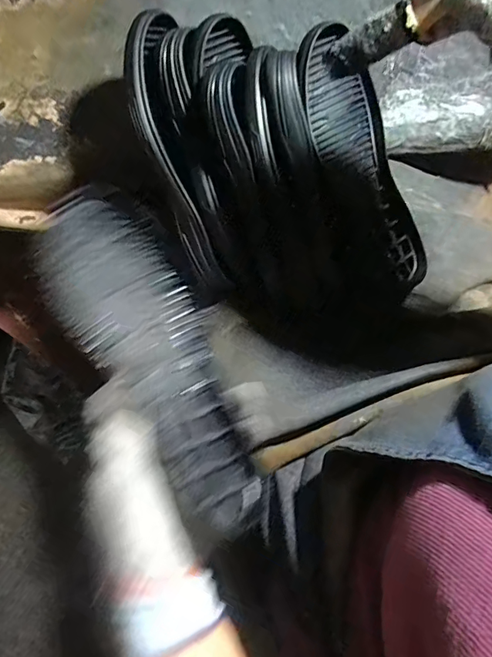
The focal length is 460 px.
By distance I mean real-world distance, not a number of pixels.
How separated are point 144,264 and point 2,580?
826 mm

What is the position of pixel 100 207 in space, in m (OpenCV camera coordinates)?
(-0.113, -0.094, 0.358)

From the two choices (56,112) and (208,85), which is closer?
(208,85)

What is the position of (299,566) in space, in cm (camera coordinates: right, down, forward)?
(4.2, 18.6, 36.1)

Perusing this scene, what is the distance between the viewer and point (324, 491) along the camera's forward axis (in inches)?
14.18

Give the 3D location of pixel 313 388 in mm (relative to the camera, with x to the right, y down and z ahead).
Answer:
(69, 61, 470)

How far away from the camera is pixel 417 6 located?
0.30 metres

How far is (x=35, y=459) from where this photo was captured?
89.1cm

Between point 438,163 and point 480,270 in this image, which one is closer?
point 480,270

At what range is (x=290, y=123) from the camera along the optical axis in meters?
0.43

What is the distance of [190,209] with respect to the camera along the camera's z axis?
444 mm

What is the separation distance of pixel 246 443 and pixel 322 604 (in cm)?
12.6

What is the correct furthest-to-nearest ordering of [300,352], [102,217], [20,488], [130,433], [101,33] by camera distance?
[20,488]
[101,33]
[300,352]
[102,217]
[130,433]

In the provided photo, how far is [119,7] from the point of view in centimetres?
55.2

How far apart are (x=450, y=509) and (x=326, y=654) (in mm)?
167

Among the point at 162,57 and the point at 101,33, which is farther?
the point at 101,33

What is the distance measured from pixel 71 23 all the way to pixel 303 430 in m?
0.54

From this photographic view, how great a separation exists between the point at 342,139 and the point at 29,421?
0.74 meters

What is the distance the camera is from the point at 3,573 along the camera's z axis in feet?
2.88

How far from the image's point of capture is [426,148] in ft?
1.76

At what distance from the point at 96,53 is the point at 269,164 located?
0.28 meters

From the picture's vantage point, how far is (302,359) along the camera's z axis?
0.49m

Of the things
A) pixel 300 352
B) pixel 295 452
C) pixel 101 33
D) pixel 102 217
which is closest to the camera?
pixel 102 217
